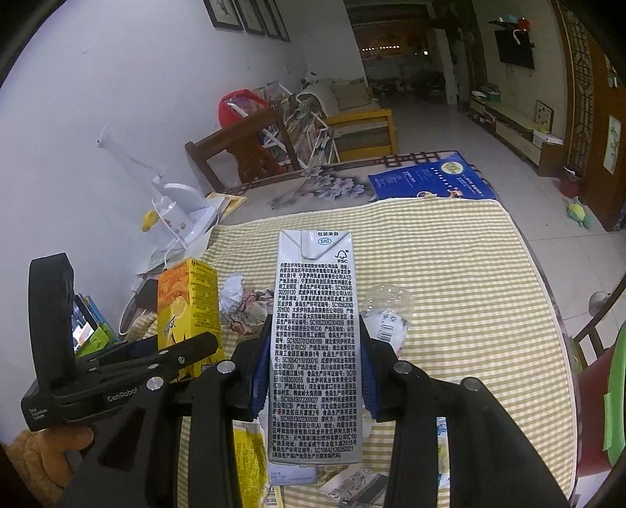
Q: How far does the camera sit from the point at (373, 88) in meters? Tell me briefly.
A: Approximately 4.21 m.
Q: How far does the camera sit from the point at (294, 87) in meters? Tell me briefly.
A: Approximately 2.04 m.
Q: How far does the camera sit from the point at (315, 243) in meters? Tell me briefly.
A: Approximately 0.11 m.
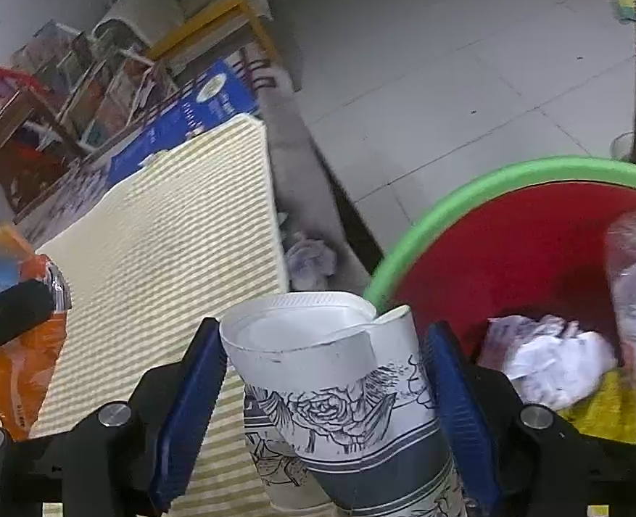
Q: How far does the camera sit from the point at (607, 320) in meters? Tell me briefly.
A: Approximately 0.26 m.
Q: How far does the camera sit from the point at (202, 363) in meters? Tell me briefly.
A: Approximately 0.10 m.
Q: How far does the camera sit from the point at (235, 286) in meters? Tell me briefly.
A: Approximately 0.36 m.
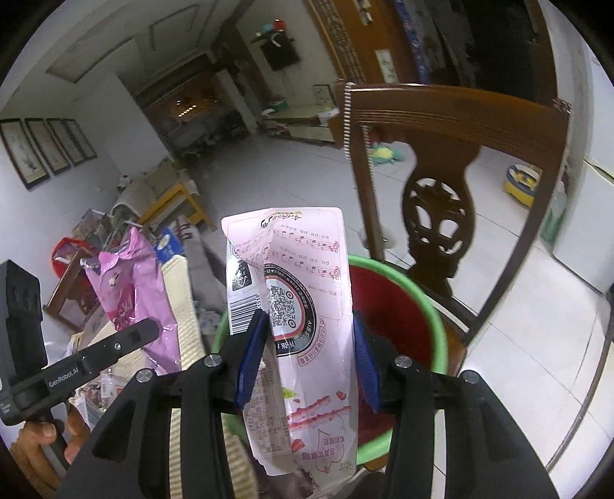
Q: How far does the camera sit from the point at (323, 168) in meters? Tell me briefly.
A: Approximately 2.14 m.
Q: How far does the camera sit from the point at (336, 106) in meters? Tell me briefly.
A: Approximately 2.27 m.
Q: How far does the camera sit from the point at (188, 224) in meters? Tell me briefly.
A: Approximately 0.69 m.
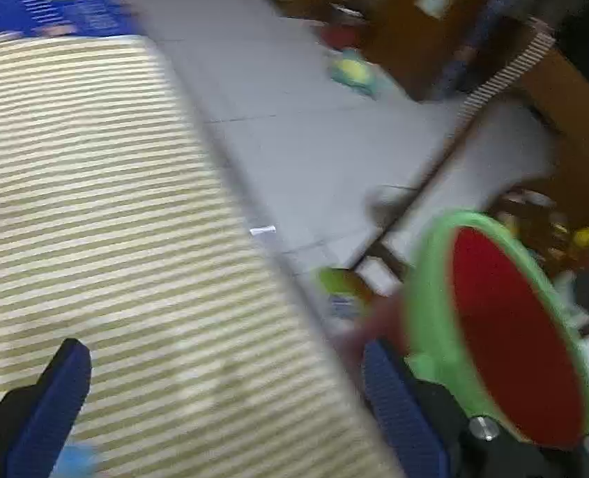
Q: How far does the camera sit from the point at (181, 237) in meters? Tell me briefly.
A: Approximately 0.30 m.
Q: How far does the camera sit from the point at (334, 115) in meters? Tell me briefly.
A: Approximately 1.86 m.
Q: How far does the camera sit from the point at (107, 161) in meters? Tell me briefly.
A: Approximately 0.31 m.
